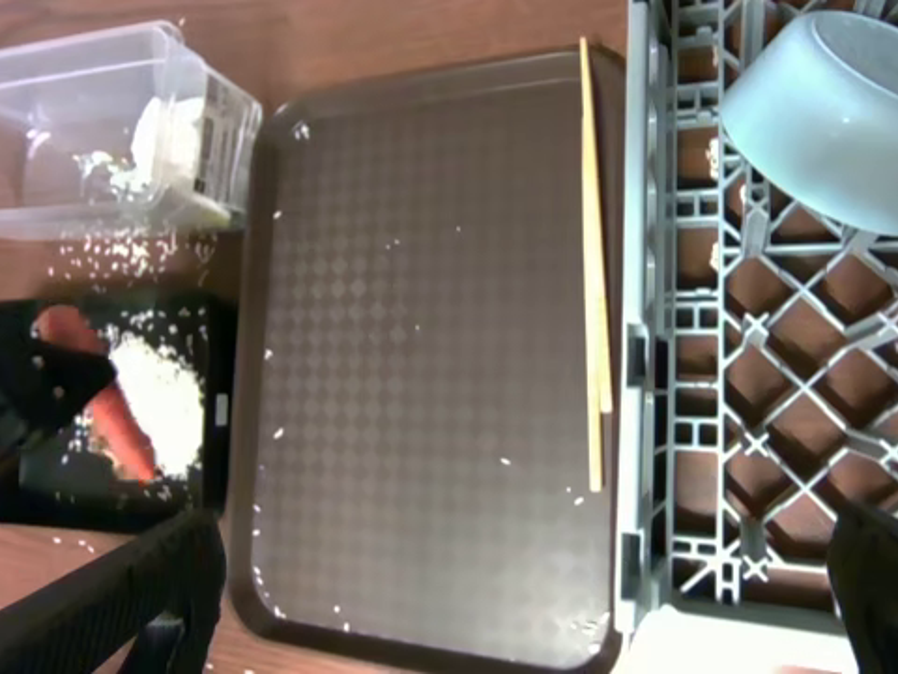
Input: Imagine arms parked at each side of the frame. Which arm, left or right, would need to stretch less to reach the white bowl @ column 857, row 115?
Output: right
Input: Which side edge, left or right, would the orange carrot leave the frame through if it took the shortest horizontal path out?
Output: left
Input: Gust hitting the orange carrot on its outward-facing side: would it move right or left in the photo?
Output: right
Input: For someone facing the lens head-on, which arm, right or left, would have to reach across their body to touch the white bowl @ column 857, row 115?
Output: right
